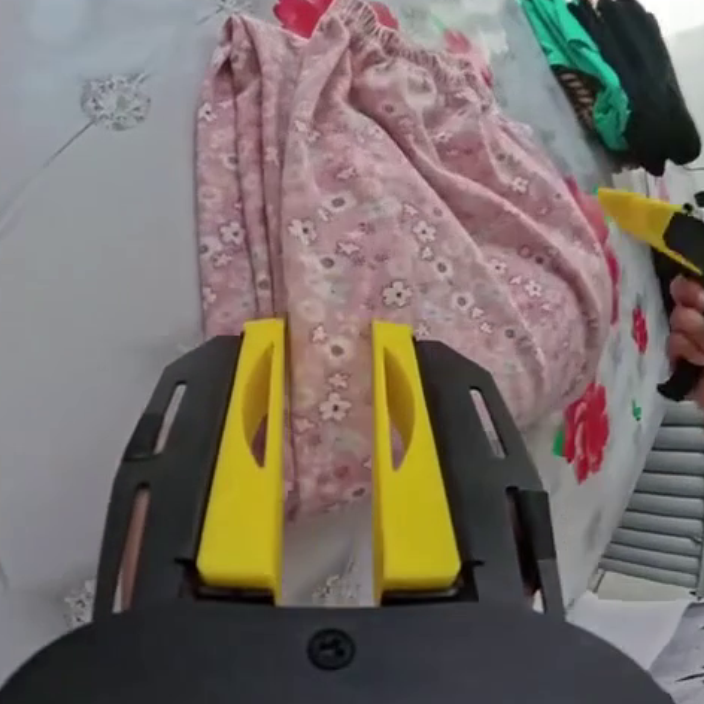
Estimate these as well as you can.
**If you measured from the camera, would pixel column 310, row 673 or pixel column 88, row 315 be closer?**
Pixel column 310, row 673.

**How far away from the viewer does pixel column 606, row 90 sit?**
55.3 cm.

**Compared to pixel column 105, row 354, how much farther from the lens is pixel column 224, row 212?**
3.1 cm.

**Quick one: depth of pixel column 310, row 531?**
25.4 cm.

**How far into the scene is pixel column 555, row 79, counting from the camera?**
59.9 cm.

**How far apart, point to point, are pixel column 88, row 315 and pixel column 105, row 354?**
2.2 cm.

